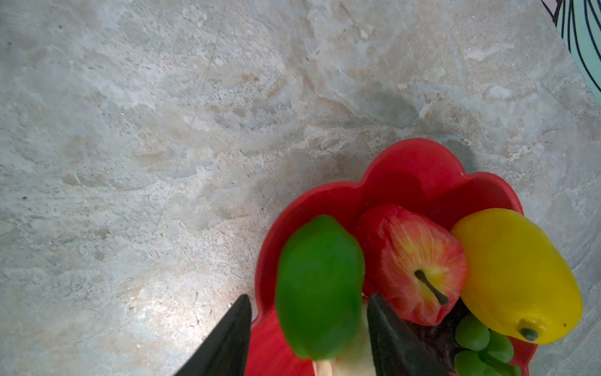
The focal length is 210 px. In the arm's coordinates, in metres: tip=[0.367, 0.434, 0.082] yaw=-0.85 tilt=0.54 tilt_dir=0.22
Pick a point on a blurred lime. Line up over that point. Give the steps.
Blurred lime: at (318, 283)
Spot straight below the gripper: (306, 305)
Offset right in the image ≈ 0.004 m
Offset up in the image ≈ 0.009 m
Image right, in the arm's axes = (cos(yaw), sin(yaw)) = (cos(-0.85), sin(-0.85)) = (0.660, -0.751)
Image up, in the arm's axes = (-sin(yaw), cos(yaw)) = (0.751, 0.660)
Move = offset right · image right + offset up · image up = 0.004 · (0.660, -0.751) + 0.009 · (0.751, 0.660) = (0.009, 0.003) m
New position = tip + move = (0.367, 0.434) + (0.009, 0.003) = (0.376, 0.437) m
Distance to move = √(0.009² + 0.003²) = 0.009 m
Lined up before moving (within 0.02 m)? 0.009 < 0.02, so yes
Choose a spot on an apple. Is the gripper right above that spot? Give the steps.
Apple: at (413, 263)
Spot straight below the gripper: (306, 305)
Offset right in the image ≈ 0.064 m
Offset up in the image ≈ 0.009 m
Image right, in the arm's axes = (cos(yaw), sin(yaw)) = (cos(-0.85), sin(-0.85)) = (0.660, -0.751)
Image up, in the arm's axes = (-sin(yaw), cos(yaw)) = (0.751, 0.660)
Move = offset right · image right + offset up · image up = 0.064 · (0.660, -0.751) + 0.009 · (0.751, 0.660) = (0.049, -0.042) m
New position = tip + move = (0.367, 0.434) + (0.049, -0.042) = (0.416, 0.392) m
Distance to move = √(0.049² + (-0.042)²) = 0.065 m
Lined up (within 0.02 m)? 0.065 ≥ 0.02, so no
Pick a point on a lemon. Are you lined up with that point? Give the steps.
Lemon: at (517, 273)
Spot straight below the gripper: (306, 305)
Offset right in the image ≈ 0.118 m
Offset up in the image ≈ 0.004 m
Image right, in the arm's axes = (cos(yaw), sin(yaw)) = (cos(-0.85), sin(-0.85)) = (0.660, -0.751)
Image up, in the arm's axes = (-sin(yaw), cos(yaw)) = (0.751, 0.660)
Move = offset right · image right + offset up · image up = 0.118 · (0.660, -0.751) + 0.004 · (0.751, 0.660) = (0.081, -0.086) m
New position = tip + move = (0.367, 0.434) + (0.081, -0.086) = (0.448, 0.348) m
Distance to move = √(0.081² + (-0.086)²) = 0.118 m
Lined up (within 0.02 m)? 0.118 ≥ 0.02, so no
